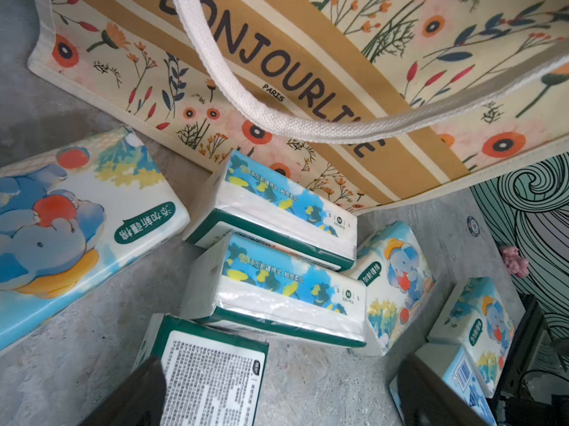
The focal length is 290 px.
Operator: Does the white-blue floral pack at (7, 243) come before or after the image centre in a right-to-left scan?
Robot: After.
Operator: Which way should a virtual pan shift the view, right or left, so that the white-blue floral pack drifts toward the edge?
Robot: Right.
